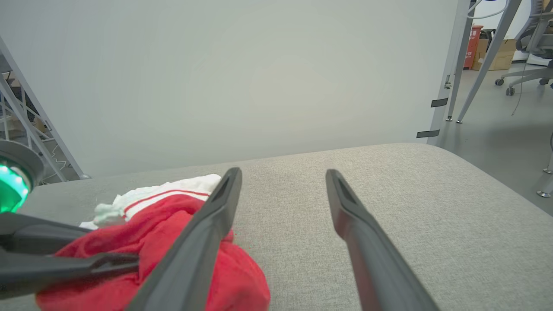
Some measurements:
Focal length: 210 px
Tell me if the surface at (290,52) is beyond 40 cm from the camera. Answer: Yes.
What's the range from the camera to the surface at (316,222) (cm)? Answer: About 26.5 cm.
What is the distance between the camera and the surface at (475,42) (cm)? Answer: Approximately 253.2 cm.
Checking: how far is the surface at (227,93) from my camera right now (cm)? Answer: The surface at (227,93) sits about 57.8 cm away.
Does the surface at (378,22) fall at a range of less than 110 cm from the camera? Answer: Yes.
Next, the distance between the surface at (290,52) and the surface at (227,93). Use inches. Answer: Estimated: 7.7 in.
